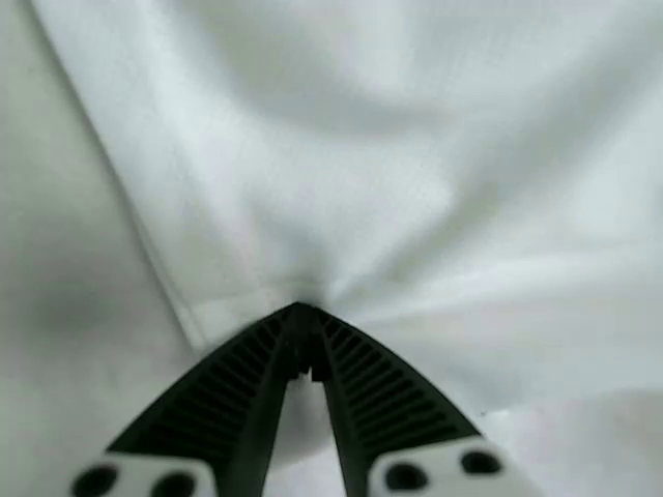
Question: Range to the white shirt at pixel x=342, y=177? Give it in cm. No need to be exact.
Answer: Its depth is about 12 cm.

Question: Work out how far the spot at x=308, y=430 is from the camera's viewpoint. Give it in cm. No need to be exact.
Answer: It's 13 cm away.

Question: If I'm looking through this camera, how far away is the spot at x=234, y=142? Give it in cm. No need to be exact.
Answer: It's about 11 cm away.

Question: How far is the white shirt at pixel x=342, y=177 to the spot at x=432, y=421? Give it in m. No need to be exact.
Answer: My estimate is 0.06 m.

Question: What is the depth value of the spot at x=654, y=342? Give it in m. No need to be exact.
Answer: Approximately 0.12 m.

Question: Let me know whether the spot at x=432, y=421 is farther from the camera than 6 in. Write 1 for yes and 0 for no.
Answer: 0

